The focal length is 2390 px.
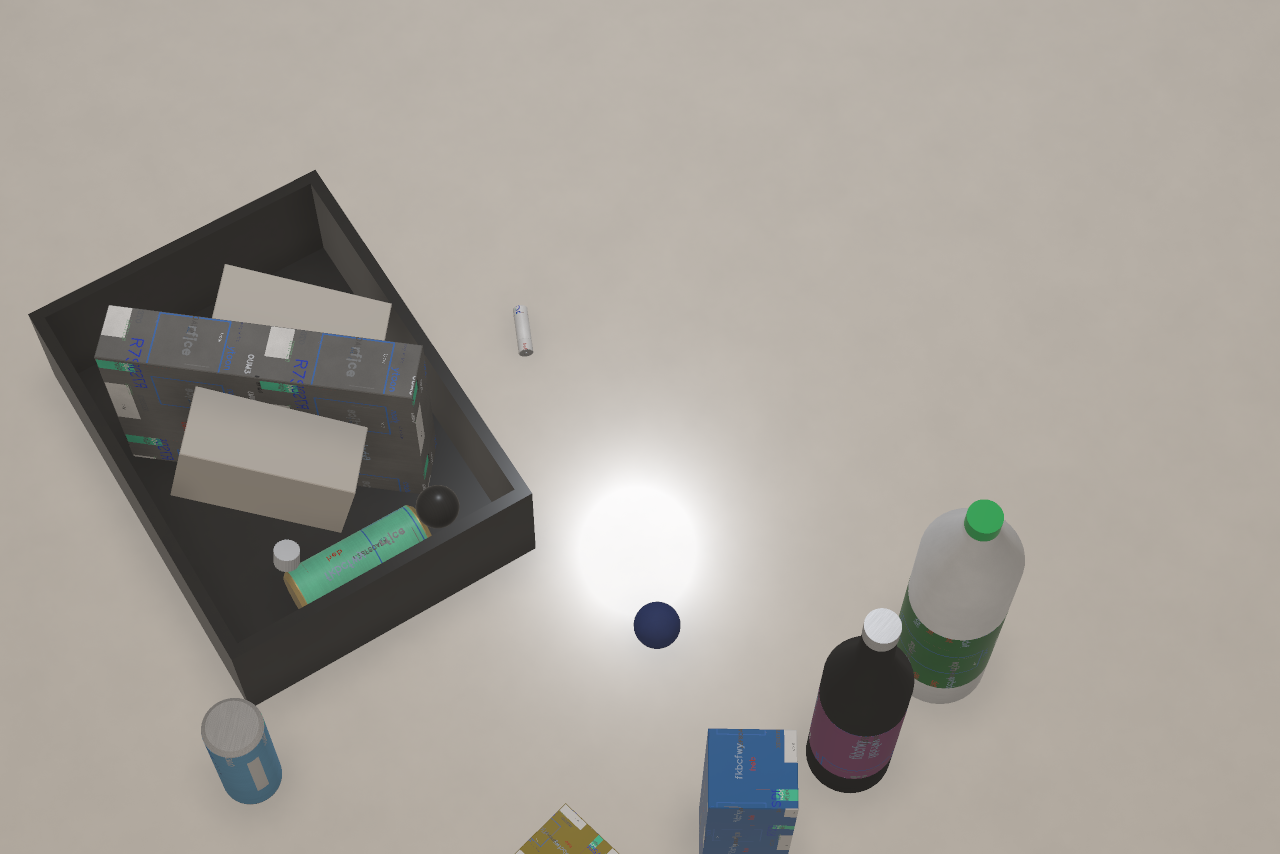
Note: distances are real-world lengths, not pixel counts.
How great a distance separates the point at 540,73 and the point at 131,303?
50.0cm

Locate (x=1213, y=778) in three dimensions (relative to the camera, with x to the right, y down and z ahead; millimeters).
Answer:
(512, 314, 2137)

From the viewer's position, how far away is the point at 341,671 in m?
2.172

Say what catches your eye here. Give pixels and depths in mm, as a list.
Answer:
- can [241,750]: 1998 mm

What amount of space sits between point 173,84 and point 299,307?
408 millimetres

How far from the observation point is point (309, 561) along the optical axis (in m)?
2.166

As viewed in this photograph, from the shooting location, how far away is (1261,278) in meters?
2.372

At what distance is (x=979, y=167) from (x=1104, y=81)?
0.173 meters

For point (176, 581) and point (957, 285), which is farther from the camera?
point (957, 285)

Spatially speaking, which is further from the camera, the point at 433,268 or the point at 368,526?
the point at 433,268

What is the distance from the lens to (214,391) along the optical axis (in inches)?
83.21

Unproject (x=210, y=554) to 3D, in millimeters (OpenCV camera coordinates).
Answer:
(-399, 118, 2219)

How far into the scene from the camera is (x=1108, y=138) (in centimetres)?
244.5

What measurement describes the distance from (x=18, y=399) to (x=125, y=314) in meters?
0.245

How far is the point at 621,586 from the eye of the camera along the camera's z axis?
2213mm

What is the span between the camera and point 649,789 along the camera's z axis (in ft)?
6.974

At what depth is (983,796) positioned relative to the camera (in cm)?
212.7

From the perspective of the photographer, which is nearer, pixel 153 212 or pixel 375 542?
pixel 375 542
